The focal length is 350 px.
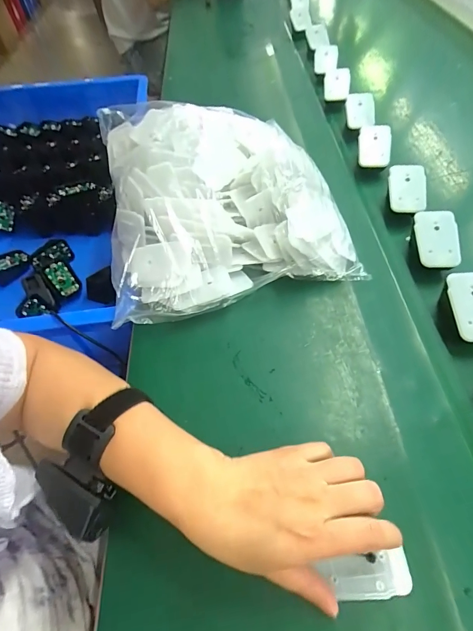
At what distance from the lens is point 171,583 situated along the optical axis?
26.9 centimetres

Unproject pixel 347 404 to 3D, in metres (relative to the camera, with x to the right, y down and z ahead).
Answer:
(0.102, 0.081, 0.316)

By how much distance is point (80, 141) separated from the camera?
25.73 inches

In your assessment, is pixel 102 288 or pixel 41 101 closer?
pixel 102 288

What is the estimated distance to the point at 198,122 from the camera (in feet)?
1.443

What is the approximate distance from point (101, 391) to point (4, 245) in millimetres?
528

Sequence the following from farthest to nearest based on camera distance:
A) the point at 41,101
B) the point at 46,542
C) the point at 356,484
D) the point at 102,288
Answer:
the point at 41,101, the point at 102,288, the point at 46,542, the point at 356,484

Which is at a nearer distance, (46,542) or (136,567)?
(136,567)

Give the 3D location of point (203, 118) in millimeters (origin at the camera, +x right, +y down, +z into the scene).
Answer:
(-42, -251, 443)

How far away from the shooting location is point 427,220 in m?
0.387

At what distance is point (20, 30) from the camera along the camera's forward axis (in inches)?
76.58

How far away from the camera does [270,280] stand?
1.234 ft

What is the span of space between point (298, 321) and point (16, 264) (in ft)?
1.595

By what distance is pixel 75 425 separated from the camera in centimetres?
25.6

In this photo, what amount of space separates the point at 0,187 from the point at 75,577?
620 mm

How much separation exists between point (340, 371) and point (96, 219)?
1.659ft

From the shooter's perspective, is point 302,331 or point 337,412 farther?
point 302,331

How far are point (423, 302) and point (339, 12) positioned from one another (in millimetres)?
1573

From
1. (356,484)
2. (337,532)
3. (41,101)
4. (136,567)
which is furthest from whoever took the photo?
(41,101)

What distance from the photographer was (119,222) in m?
0.413

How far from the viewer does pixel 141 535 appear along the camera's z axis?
10.76 inches

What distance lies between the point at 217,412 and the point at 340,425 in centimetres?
11.3

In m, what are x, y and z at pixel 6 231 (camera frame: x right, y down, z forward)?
(-0.419, -0.152, 0.630)
